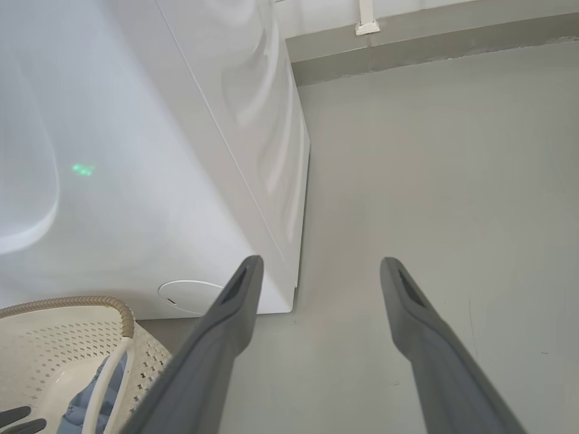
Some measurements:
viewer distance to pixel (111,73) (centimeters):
15.0
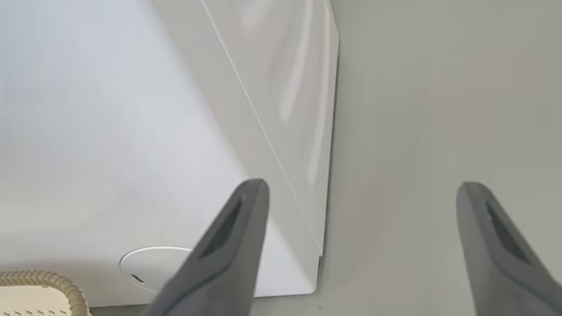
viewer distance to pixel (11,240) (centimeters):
38.9
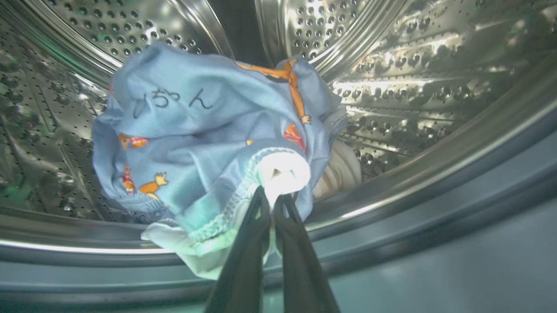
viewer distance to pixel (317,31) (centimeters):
28.2
